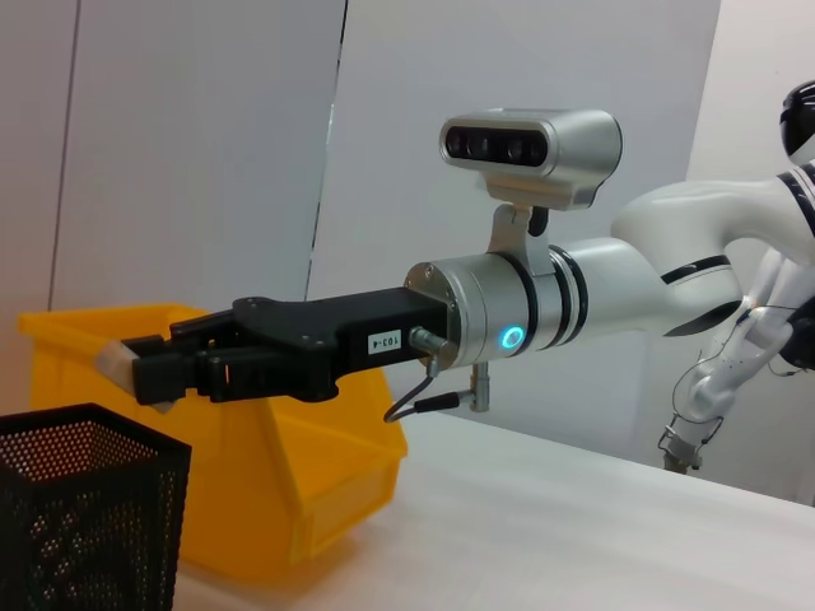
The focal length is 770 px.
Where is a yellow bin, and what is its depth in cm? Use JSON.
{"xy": [289, 471], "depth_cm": 41.9}
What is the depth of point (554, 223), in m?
0.864
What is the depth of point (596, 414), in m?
0.868
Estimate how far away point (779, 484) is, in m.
2.275
